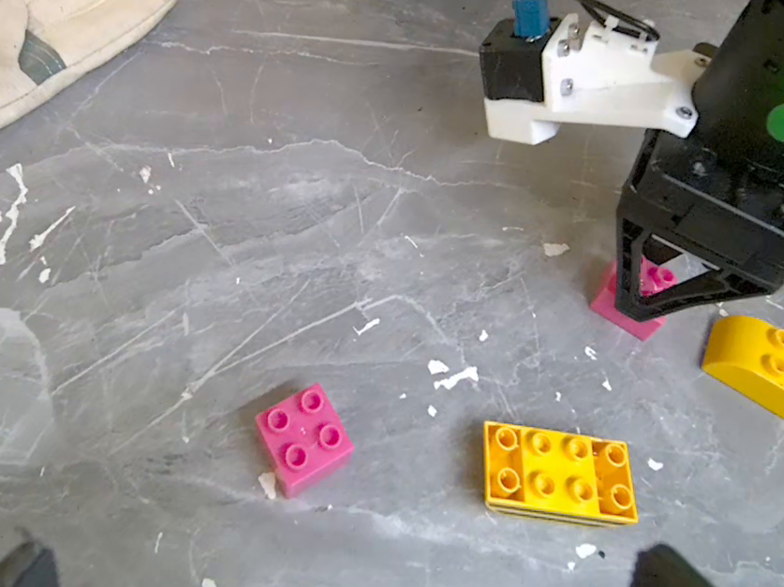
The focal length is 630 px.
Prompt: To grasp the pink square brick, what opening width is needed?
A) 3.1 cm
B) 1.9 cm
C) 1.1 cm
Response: A

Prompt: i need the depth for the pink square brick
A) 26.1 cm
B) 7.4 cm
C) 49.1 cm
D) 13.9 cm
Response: A

